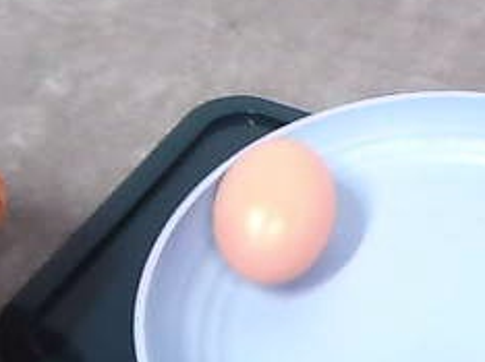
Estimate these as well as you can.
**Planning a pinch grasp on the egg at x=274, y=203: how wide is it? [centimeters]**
4.1 cm

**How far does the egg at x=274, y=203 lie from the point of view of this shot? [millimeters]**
316 mm

